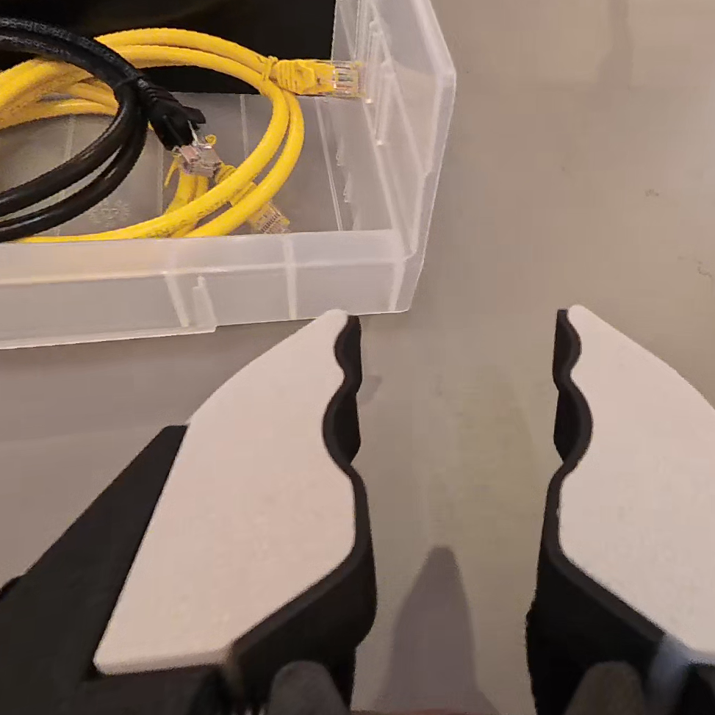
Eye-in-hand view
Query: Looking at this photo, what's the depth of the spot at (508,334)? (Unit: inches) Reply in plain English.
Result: Seen from the camera, the spot at (508,334) lies at a depth of 9.0 inches.
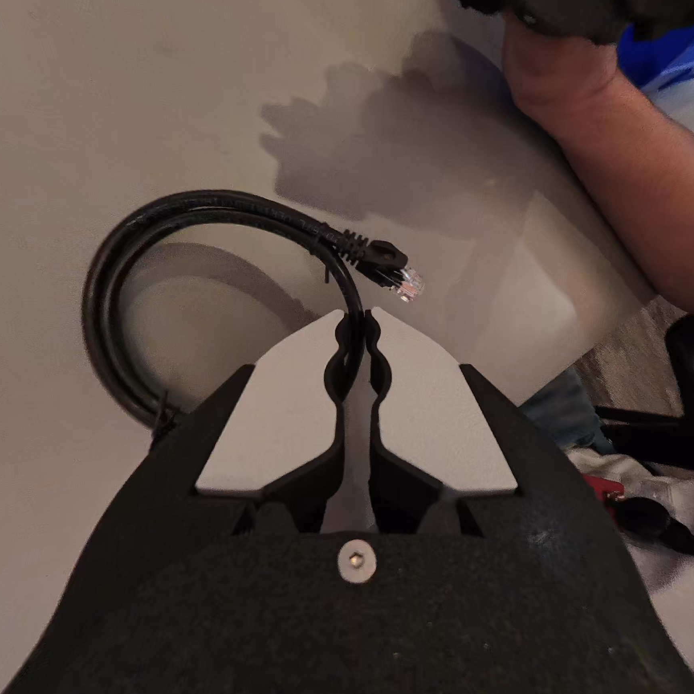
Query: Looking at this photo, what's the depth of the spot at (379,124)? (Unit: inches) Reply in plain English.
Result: Seen from the camera, the spot at (379,124) lies at a depth of 7.8 inches.
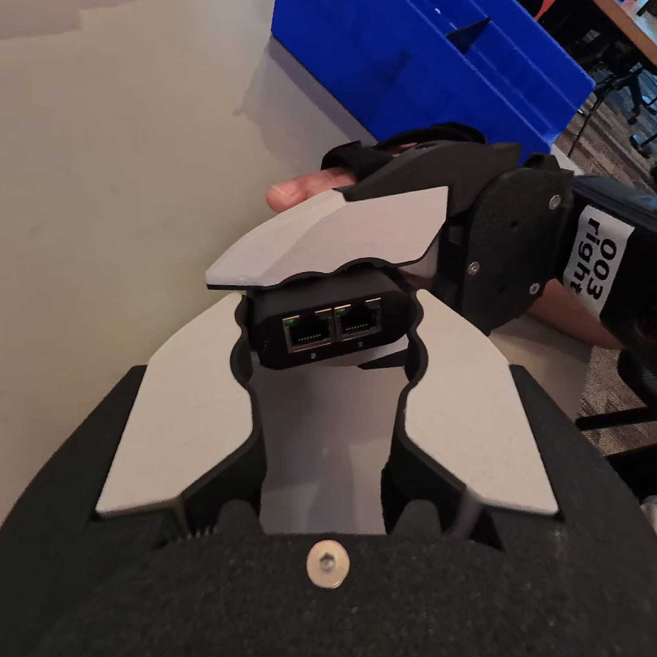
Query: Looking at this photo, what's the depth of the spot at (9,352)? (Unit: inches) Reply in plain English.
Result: Seen from the camera, the spot at (9,352) lies at a depth of 6.5 inches.
